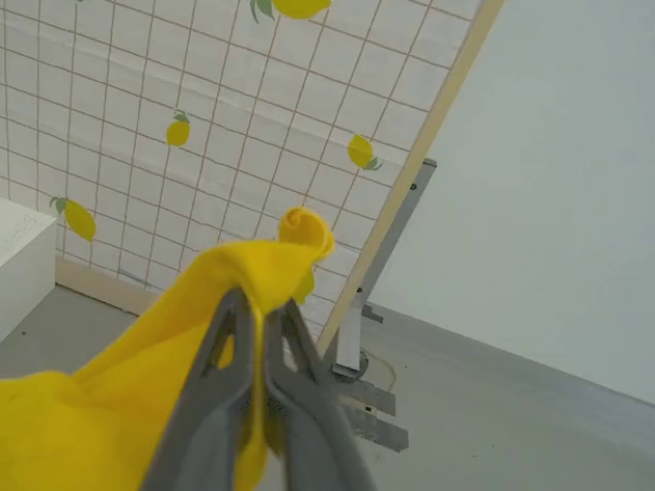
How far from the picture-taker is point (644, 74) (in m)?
0.750

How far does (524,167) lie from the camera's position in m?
0.834

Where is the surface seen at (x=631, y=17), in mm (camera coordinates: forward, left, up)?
(716, -382, 290)

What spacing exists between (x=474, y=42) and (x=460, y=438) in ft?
2.070

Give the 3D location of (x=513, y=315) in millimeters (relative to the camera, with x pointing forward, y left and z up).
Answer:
(980, -327, -126)

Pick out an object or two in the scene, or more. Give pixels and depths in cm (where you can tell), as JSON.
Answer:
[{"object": "lemon-patterned tiled wall", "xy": [92, 59], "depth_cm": 61.7}, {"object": "metal stand", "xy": [396, 229]}]

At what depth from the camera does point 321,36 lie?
1.923 feet

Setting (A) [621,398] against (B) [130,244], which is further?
(A) [621,398]

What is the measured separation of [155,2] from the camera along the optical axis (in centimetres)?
57.9

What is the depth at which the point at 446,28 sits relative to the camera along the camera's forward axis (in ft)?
1.881

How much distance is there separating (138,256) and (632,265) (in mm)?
788

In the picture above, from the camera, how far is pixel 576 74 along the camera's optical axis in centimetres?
75.8

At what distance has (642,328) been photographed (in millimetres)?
963

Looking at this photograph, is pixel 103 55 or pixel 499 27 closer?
pixel 103 55

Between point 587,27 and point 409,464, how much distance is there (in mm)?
662

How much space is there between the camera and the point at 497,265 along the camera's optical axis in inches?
36.55

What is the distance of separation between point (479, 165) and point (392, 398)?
0.408 m

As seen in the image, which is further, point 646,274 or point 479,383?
point 479,383
